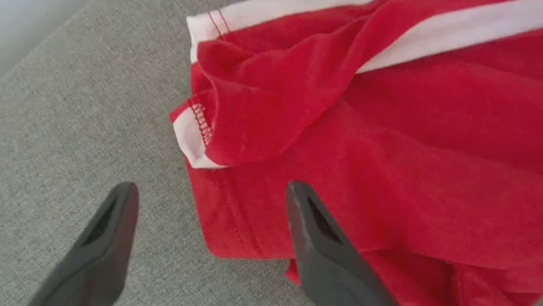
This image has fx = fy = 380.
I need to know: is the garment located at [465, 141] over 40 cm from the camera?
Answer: No
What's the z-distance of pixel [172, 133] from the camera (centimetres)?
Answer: 18.7 cm
